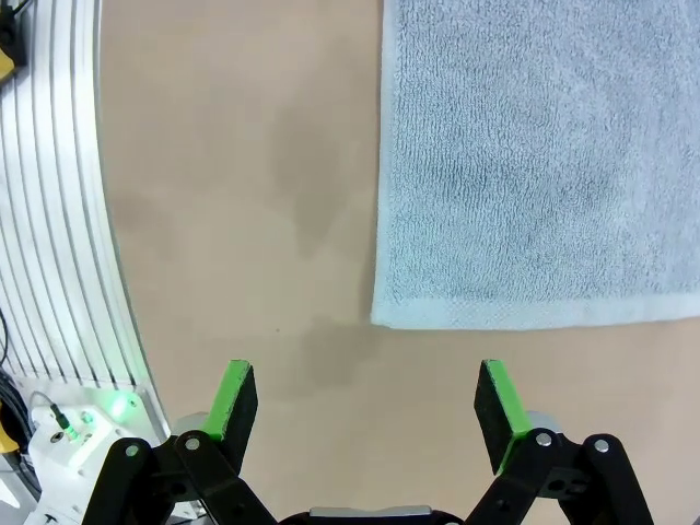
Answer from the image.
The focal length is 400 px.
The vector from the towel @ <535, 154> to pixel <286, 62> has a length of 11.9 cm.
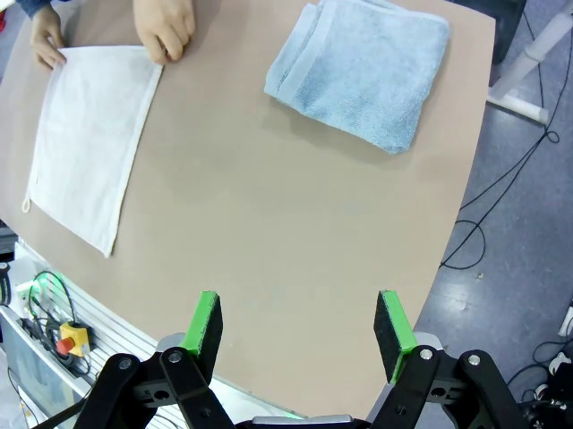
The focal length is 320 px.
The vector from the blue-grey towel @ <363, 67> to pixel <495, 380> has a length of 34.3 cm.
